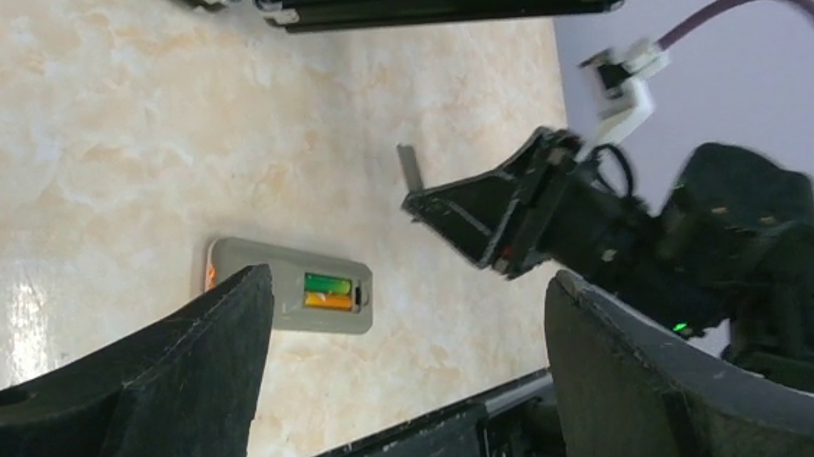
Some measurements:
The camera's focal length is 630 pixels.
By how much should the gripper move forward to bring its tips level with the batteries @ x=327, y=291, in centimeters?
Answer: 13.1
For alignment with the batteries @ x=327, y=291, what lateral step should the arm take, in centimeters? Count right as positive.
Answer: -4.8
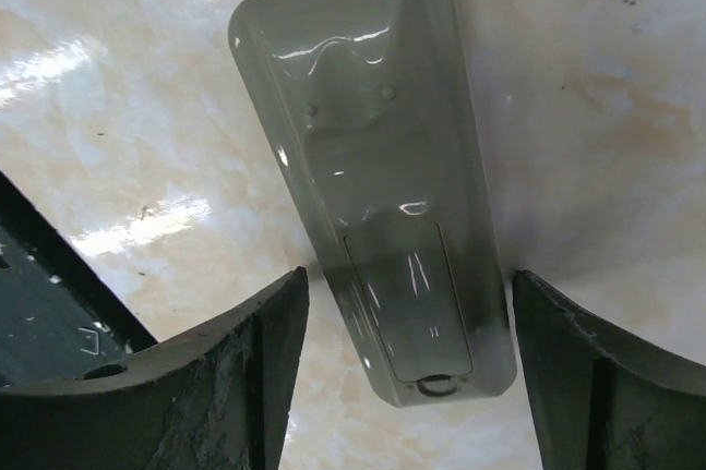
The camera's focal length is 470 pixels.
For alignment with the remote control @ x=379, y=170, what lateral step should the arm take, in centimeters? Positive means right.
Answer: -0.6
